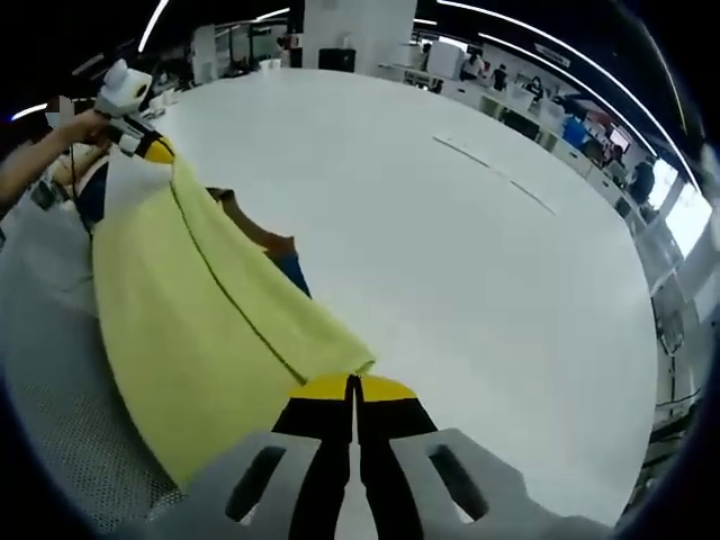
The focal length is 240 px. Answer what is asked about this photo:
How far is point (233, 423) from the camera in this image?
11.1 centimetres

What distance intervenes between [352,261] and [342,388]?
4.87 inches

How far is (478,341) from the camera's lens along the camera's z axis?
0.167 m

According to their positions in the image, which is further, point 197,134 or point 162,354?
point 197,134

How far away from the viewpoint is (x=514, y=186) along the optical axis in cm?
34.0

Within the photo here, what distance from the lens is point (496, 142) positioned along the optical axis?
1.588ft

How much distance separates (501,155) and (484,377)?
499mm

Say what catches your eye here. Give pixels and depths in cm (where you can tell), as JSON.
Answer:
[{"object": "person", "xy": [32, 164]}, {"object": "yellow garment", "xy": [191, 304], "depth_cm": 15.4}]

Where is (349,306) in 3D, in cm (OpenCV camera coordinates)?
(-0.5, 2.6, 17.7)

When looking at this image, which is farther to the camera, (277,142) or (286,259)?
(277,142)

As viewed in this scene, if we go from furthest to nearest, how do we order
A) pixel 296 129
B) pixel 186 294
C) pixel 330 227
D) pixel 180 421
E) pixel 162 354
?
pixel 296 129
pixel 330 227
pixel 186 294
pixel 162 354
pixel 180 421

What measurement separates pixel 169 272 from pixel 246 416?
143 mm

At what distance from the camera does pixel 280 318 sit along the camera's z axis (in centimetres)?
15.7

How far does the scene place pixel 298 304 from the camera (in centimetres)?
16.2

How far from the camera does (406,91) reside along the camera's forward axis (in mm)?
713

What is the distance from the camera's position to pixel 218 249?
0.186m

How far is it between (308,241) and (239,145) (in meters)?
0.269

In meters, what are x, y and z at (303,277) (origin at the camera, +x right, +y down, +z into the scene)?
(-0.041, 0.005, 0.185)
